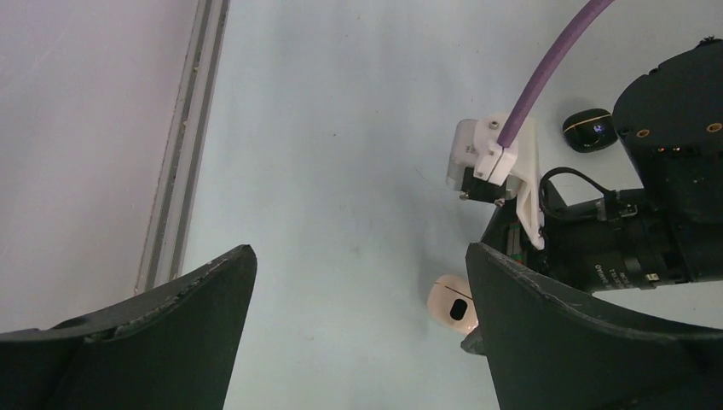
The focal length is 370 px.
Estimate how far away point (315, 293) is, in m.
0.351
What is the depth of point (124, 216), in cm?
37.2
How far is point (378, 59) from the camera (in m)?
0.435
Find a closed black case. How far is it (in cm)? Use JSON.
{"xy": [588, 130], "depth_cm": 37.8}
